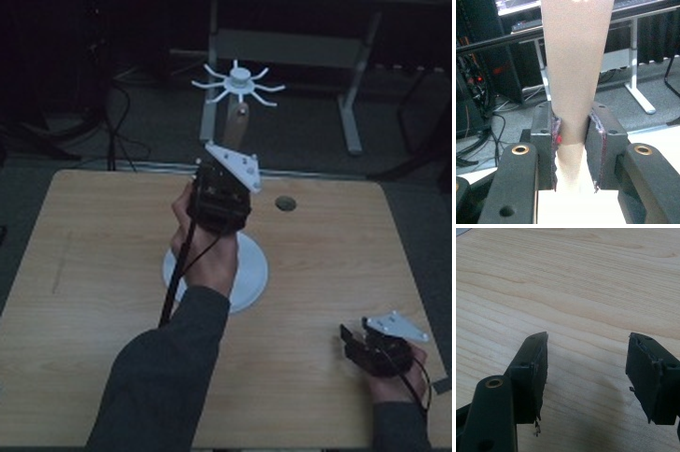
Question: Find which of the spot at pixel (561, 91) and the spot at pixel (457, 121) lies farther from the camera.
Answer: spot at pixel (457, 121)

Question: What's the distance from my viewpoint to the tapered wooden post at (576, 70) (m)? Just the number.
Answer: 0.07

Question: closer to camera: the spot at pixel (457, 71) or the spot at pixel (480, 106)?
Answer: spot at pixel (457, 71)

Question: Which of the spot at pixel (480, 91) and the spot at pixel (645, 167) is the camera farther from?
Answer: spot at pixel (480, 91)

Question: How far are the tapered wooden post at (576, 70) and the spot at pixel (519, 117) from each other (m)? Just the number.
Answer: 1.71

